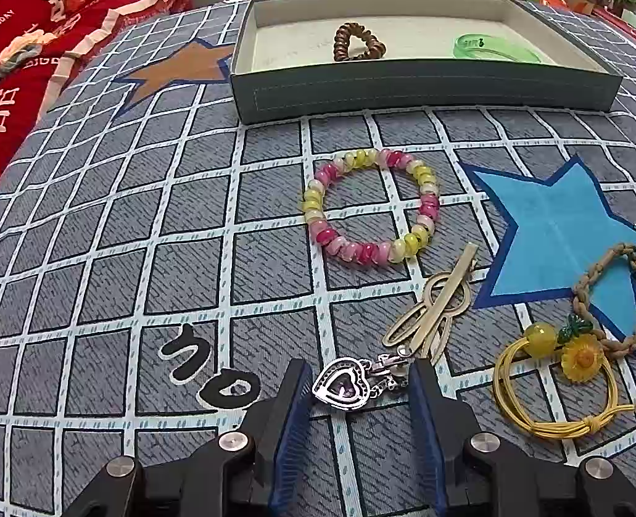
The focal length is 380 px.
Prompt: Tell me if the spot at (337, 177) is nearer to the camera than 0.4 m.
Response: yes

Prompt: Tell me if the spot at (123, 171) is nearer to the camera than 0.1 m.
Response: no

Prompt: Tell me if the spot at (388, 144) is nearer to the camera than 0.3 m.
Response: yes

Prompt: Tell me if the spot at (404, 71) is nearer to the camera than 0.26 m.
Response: yes

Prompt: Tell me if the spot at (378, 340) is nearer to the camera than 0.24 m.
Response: yes

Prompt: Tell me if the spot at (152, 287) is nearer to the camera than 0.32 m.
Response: yes

